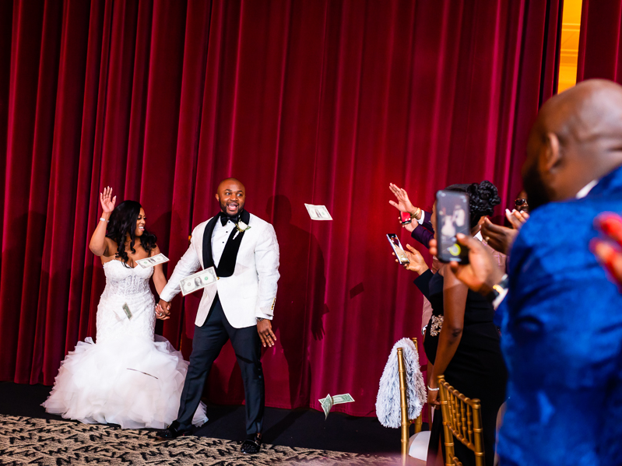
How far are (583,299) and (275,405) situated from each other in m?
3.54

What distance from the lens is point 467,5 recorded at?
12.6 feet

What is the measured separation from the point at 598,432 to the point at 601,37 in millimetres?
3811

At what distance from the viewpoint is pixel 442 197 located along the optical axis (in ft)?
3.29

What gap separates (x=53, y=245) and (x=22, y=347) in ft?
3.05

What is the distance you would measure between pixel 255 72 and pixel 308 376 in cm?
249

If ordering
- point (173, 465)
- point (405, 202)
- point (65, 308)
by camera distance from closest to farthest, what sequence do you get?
1. point (173, 465)
2. point (405, 202)
3. point (65, 308)

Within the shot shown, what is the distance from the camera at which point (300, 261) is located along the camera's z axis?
398cm

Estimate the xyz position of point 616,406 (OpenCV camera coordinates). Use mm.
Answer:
(444, 253, 735)

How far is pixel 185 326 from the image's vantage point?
4.03 metres

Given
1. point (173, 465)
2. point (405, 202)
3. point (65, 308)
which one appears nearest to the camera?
point (173, 465)

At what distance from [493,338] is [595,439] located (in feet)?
4.39

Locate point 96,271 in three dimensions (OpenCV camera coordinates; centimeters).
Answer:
(-180, 32, 412)

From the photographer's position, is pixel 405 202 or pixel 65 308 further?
pixel 65 308

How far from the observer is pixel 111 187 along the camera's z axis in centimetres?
417

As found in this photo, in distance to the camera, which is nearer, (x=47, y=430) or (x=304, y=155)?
(x=47, y=430)

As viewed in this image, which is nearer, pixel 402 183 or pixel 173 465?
pixel 173 465

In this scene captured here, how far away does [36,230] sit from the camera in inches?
169

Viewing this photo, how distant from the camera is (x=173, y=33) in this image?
13.5ft

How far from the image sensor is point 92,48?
420 centimetres

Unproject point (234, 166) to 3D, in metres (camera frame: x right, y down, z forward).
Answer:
(-0.62, -0.55, 4.04)

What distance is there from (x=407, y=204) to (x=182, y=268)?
165 centimetres

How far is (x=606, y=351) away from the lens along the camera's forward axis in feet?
2.31
